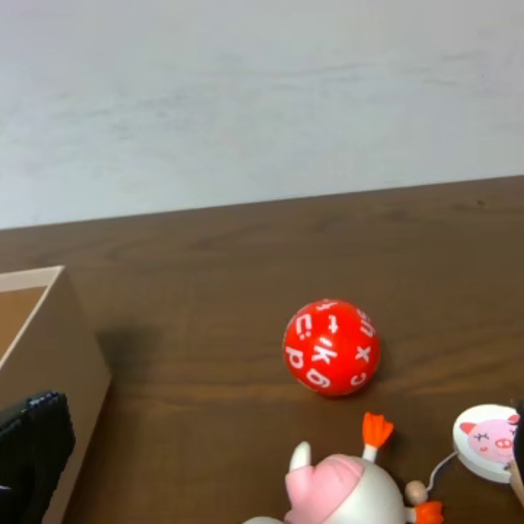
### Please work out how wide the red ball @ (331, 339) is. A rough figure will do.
0.06 m

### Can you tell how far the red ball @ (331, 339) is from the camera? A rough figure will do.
0.28 m

